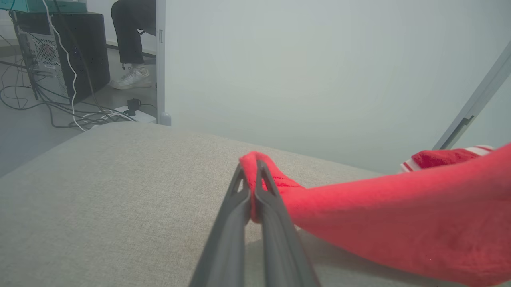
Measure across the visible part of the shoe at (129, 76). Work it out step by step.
Actual size ≈ 15.0 cm
Opposite edges: (129, 67), (131, 88)
Apparent size = √((131 − 129)² + (88 − 67)²) = 21 px
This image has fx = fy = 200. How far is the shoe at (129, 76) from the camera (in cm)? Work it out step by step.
Distance from the camera = focal length × actual size ÷ apparent size = 200 × 15.0 ÷ 21 = 142.9 cm
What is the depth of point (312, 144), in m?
0.711
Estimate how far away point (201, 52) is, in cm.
59.3
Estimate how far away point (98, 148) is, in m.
0.301
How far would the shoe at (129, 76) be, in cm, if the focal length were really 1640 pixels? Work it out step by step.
Distance from the camera = focal length × actual size ÷ apparent size = 1640 × 15.0 ÷ 21 = 1171.4 cm
